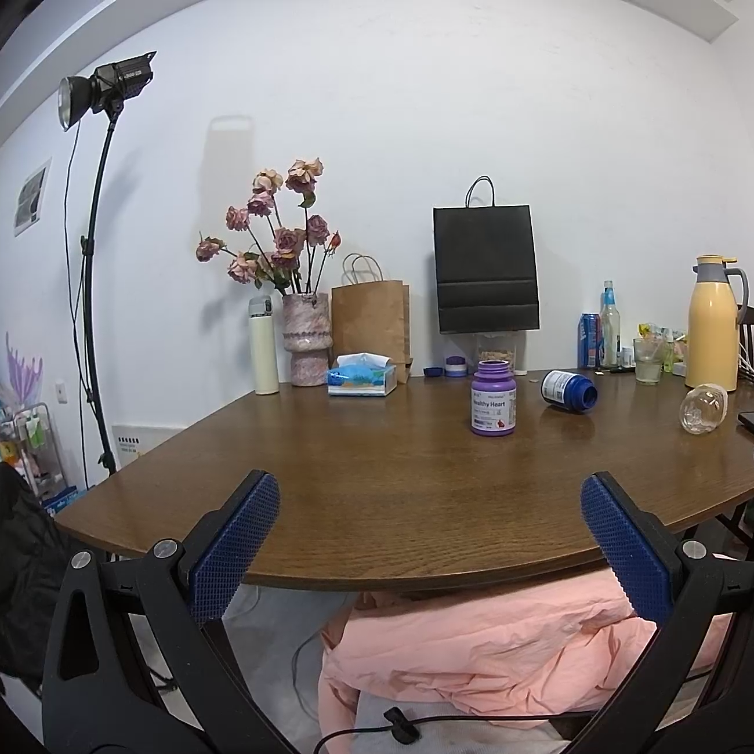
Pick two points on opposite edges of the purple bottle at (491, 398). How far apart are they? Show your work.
Physical span ~ 6.0 cm
Edges: (471, 398), (515, 398)
Span in pixels = 515 - 471 = 44 px
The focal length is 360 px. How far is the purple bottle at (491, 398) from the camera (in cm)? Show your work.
Distance = focal length * physical span / span in pixels = 360 * 6.0 / 44 = 49.1 cm
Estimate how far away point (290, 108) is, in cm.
84.9
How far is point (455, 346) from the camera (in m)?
0.999
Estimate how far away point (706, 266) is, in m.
0.622
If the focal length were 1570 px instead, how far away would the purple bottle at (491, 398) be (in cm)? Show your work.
Distance = focal length * physical span / span in pixels = 1570 * 6.0 / 44 = 214.1 cm
